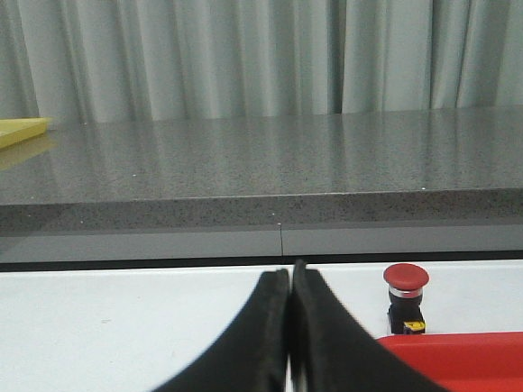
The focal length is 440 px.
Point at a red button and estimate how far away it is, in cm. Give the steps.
Position in the image: (408, 277)
Opposite edges: (383, 277), (428, 277)
Size in pixels = 428 - 383 = 45 px
True size ~ 3.8 cm
Depth = focal length * true size / size in pixels = 440 * 3.8 / 45 = 37.2 cm
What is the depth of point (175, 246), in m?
0.585
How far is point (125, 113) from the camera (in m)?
1.080
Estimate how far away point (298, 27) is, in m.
0.982
